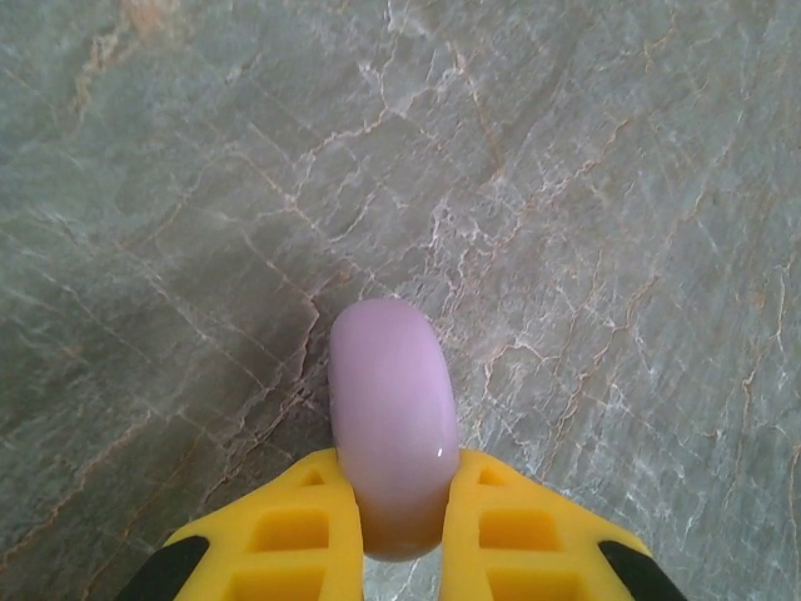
Comparing the disc-shaped charging case at 391,401 and the grey veined worktop at 601,188, the smaller distance from the camera belongs to the disc-shaped charging case.
The physical width of the disc-shaped charging case at 391,401 comes out to 2.0 cm.
At its longest, the disc-shaped charging case at 391,401 measures roughly 4.5 cm.
